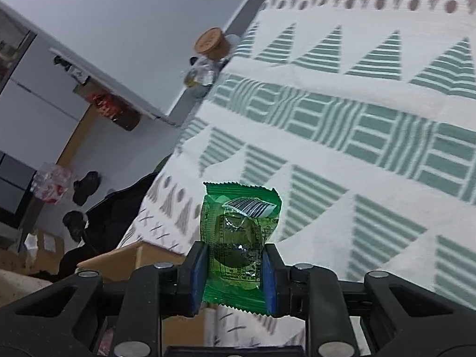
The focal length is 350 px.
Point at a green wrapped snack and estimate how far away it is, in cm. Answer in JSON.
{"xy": [237, 237], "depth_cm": 13.4}
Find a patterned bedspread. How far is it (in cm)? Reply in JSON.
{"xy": [435, 92], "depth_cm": 26.2}
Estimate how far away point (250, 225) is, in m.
0.134
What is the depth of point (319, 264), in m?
0.278
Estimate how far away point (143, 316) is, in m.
0.068
